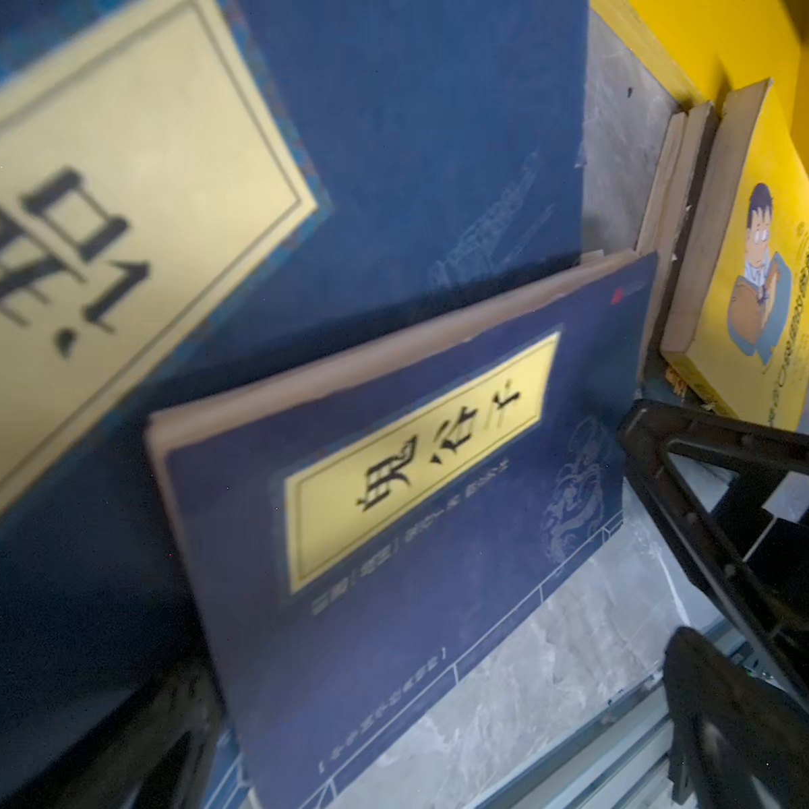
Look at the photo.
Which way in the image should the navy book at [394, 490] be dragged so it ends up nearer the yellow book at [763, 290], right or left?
right
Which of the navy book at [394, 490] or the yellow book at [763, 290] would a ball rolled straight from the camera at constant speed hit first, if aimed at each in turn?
the navy book
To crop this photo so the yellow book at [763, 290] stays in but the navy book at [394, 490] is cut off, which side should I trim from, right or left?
left
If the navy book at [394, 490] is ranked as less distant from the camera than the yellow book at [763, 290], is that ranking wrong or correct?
correct
